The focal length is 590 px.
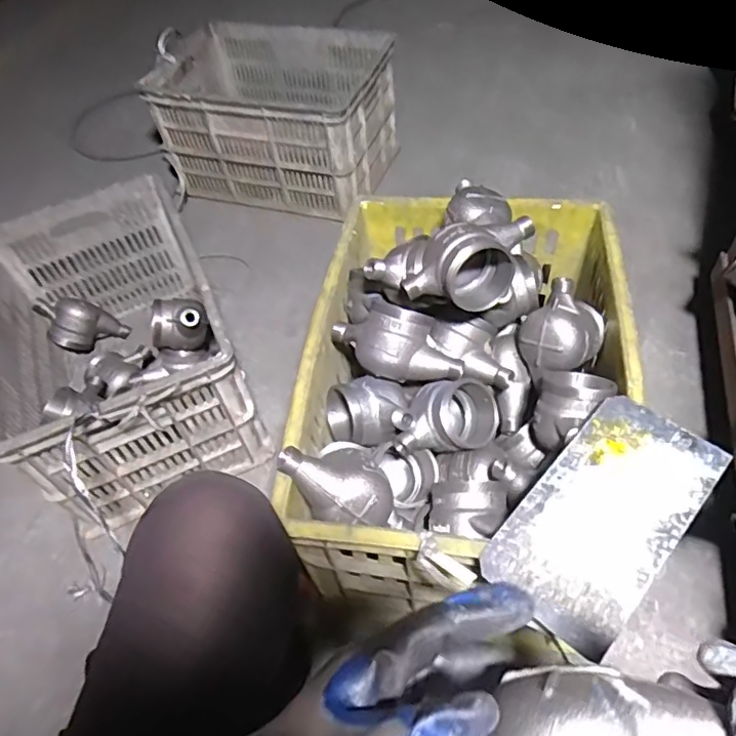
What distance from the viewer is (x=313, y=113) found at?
1.124m

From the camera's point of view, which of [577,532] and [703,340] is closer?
[577,532]

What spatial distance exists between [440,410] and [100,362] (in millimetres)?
615

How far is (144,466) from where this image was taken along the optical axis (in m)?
0.836

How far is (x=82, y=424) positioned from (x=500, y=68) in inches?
55.23

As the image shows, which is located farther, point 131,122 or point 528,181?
point 131,122

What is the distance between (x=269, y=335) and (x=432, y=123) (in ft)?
2.436

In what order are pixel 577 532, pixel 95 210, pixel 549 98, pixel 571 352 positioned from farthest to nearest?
pixel 549 98 > pixel 95 210 > pixel 571 352 > pixel 577 532

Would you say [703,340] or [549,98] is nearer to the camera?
[703,340]

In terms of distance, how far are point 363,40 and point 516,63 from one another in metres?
0.524

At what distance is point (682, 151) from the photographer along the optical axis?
51.83 inches

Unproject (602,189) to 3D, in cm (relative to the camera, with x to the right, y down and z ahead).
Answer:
(51.6, -39.4, 130.1)

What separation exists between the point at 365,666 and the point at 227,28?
4.535 feet

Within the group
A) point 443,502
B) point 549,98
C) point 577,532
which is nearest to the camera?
point 577,532

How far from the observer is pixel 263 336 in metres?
1.113

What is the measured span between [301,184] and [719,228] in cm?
83.1

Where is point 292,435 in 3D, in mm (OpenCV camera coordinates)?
(-78, 70, 614)

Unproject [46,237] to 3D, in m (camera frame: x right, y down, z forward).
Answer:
(-0.540, -0.220, 0.993)

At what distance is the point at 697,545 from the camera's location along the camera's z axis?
830mm

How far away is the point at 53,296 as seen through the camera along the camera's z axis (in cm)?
109.5

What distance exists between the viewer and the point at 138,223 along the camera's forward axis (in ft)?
3.438

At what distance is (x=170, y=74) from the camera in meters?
1.228

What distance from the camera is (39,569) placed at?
87.8cm
